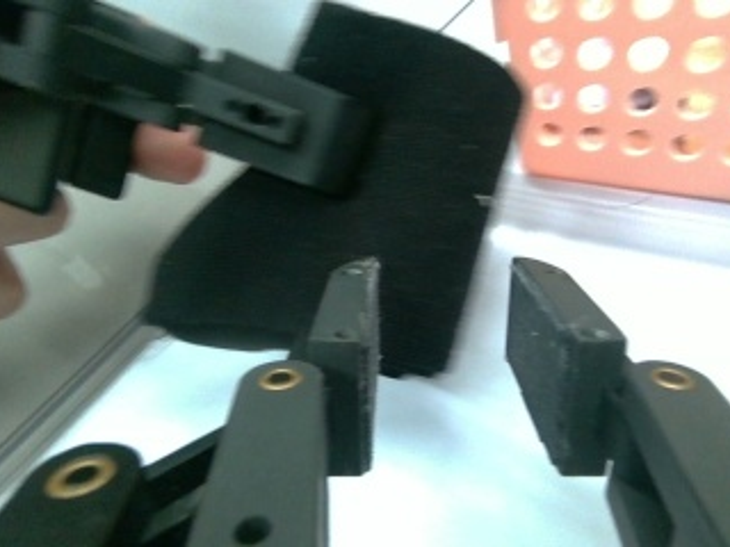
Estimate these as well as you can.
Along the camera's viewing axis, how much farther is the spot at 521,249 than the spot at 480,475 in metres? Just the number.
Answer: 0.048
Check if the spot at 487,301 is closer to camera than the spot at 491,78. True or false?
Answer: false
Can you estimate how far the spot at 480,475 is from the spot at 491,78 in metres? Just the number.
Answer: 0.101
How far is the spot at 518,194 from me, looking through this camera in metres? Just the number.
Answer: 0.192
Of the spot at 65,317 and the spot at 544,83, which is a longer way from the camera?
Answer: spot at 65,317
